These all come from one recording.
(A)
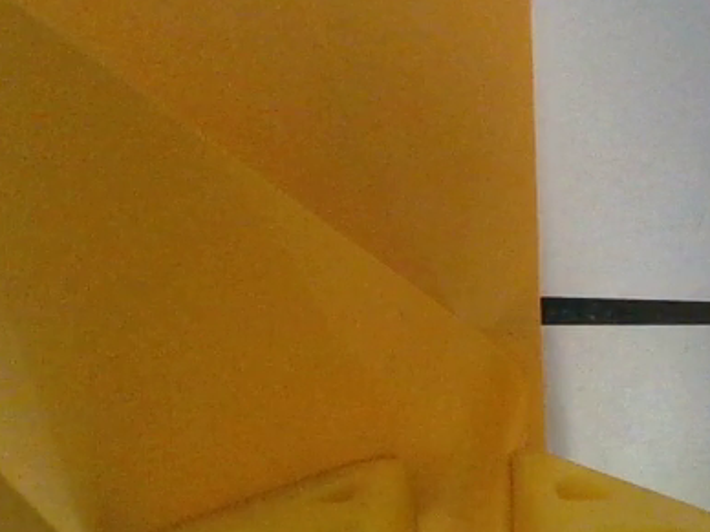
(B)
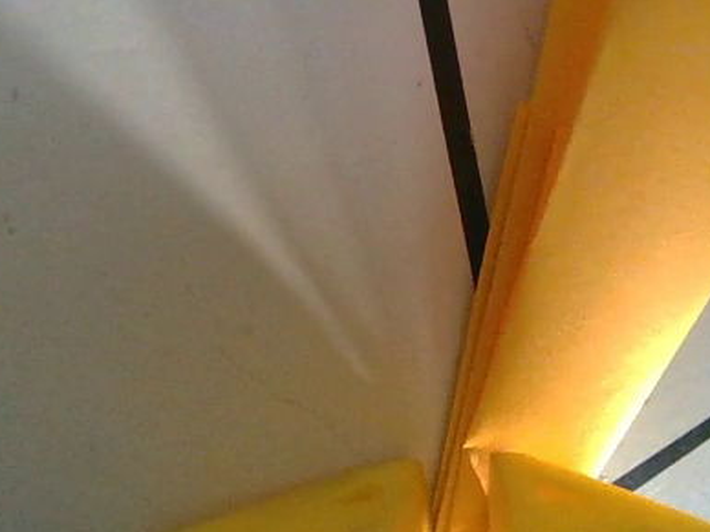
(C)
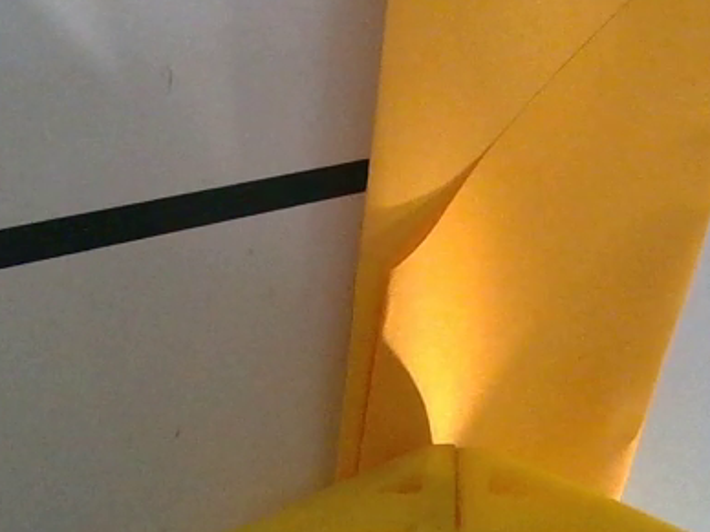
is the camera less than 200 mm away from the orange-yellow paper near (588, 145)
Yes.

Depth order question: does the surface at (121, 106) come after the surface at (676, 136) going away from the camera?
No.

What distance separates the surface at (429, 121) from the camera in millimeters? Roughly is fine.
Approx. 92 mm.

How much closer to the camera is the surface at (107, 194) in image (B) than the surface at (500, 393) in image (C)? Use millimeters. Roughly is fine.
26 mm.

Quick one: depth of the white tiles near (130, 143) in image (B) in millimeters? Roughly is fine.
Approx. 71 mm.

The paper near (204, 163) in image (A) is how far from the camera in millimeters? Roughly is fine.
Approx. 70 mm.

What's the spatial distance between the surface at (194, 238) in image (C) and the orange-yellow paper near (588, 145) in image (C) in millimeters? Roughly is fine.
Approx. 55 mm.

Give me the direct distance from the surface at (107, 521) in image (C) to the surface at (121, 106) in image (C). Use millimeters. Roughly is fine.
Approx. 45 mm.

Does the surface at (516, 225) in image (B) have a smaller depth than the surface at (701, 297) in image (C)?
Yes.

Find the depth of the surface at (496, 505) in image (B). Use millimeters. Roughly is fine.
Approx. 81 mm.

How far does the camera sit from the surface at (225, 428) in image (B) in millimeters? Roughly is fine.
Approx. 81 mm.

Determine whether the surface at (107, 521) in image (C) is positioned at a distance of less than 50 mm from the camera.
No.

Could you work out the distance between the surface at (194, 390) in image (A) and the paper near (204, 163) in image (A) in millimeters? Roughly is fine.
Approx. 23 mm.

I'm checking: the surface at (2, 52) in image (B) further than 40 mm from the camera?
Yes.

